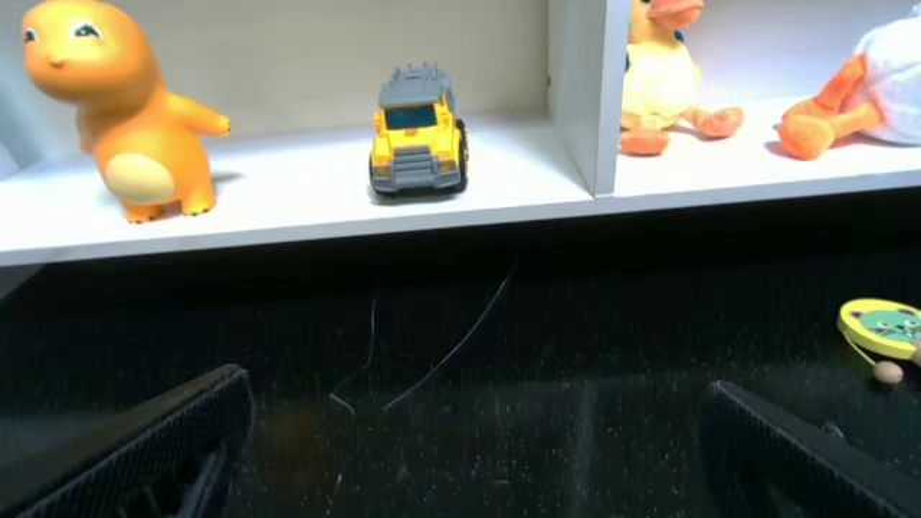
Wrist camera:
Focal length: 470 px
To grasp the yellow truck, what opening width is needed in inches?
2.4 in
How far is the yellow duck from where the picture was taken in inches?
13.5 in
how far away is the wooden handle from the camera in this shot
I need it in inches.
11.1 in
What distance is the yellow truck from the camera at in inches?
12.2 in
